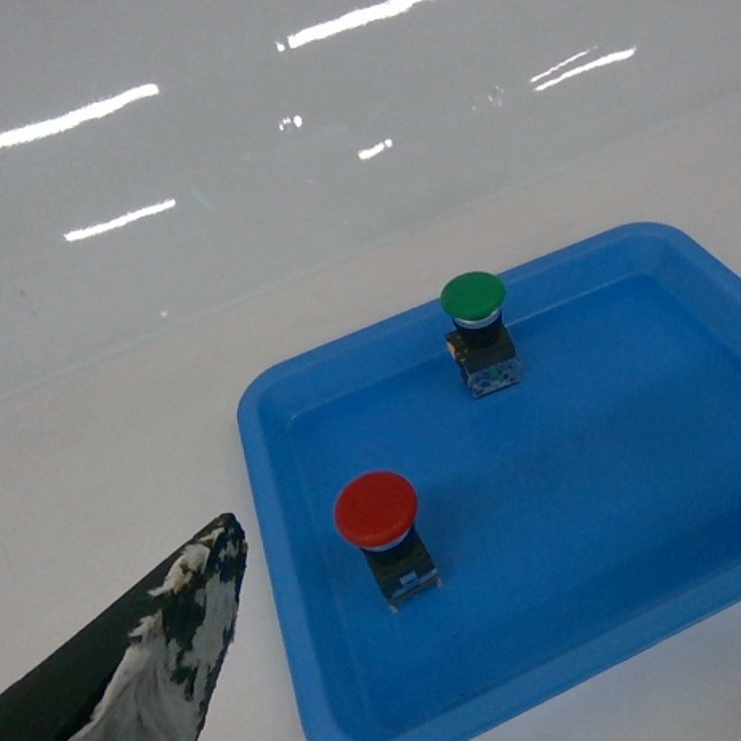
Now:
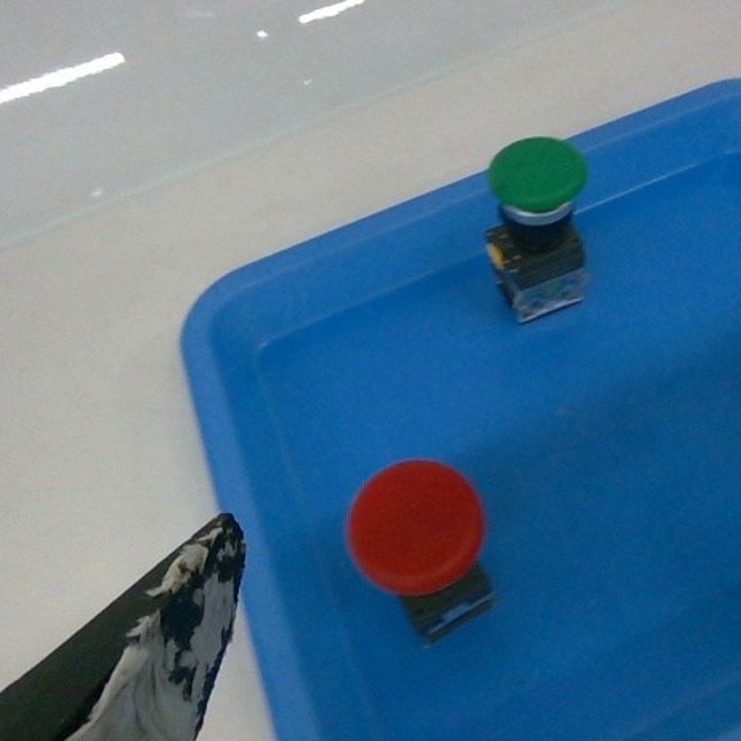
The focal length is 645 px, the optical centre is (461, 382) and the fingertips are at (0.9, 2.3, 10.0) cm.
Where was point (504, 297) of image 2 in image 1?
[463, 380]
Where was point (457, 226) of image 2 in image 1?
[433, 332]
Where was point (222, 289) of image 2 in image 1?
[266, 378]
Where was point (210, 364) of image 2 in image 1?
[257, 430]
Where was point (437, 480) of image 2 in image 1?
[391, 480]
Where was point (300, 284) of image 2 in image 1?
[321, 374]
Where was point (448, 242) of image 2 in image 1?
[426, 343]
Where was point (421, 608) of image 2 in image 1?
[384, 572]
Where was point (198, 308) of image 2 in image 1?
[249, 392]
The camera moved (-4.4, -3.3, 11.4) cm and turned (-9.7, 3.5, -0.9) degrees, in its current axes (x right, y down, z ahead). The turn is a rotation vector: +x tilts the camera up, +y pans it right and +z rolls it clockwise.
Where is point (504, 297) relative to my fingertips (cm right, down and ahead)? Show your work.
In image 1: (463, 380)
Lens distortion: small
Corrected for the turn = (463, 380) rotated by (9.7, -3.5, 0.9) degrees = (424, 269)
Parallax in x = 424 - 504 = -80 px
Pixels from centre = 424 - 461 = -37 px
Depth = (focal length * move right - pixels from centre * move ahead) / parallax = (645 * (-4.4) - (-37) * 11.4) / (-80) = (-2838 - (-421.8)) / (-80) = -2416.2 / (-80) = 30.2 cm
Right of the camera = (x - centre x) * depth / focal length = (504 - 461) * 30.2 / 645 = 2.0 cm
Down from the camera = (y - centre y) * depth / focal length = (297 - 382) * 30.2 / 645 = -4.0 cm
From the fingertips = (right, down, depth) - fingertips = (2.0, -4.0, 30.2) - (0.9, 2.3, 10.0) = (1.1, -6.3, 20.2) cm
Between the fingers? no
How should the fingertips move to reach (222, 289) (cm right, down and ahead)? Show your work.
In image 1: (266, 378)
Lens distortion: small
Corrected for the turn = (266, 378) rotated by (9.7, -3.5, 0.9) degrees = (219, 263)
Parallax in y = 263 - 289 = -26 px
Pixels from centre = 263 - 382 = -119 px
Depth = (focal length * move down - pixels from centre * move ahead) / parallax = (645 * (-3.3) - (-119) * 11.4) / (-26) = (-2128.5 - (-1356.6)) / (-26) = -771.9 / (-26) = 29.7 cm
Right of the camera = (x - centre x) * depth / focal length = (222 - 461) * 29.7 / 645 = -11.0 cm
Down from the camera = (y - centre y) * depth / focal length = (289 - 382) * 29.7 / 645 = -4.3 cm
From the fingertips = (right, down, depth) - fingertips = (-11.0, -4.3, 29.7) - (0.9, 2.3, 10.0) = (-11.9, -6.6, 19.7) cm
Between the fingers? no
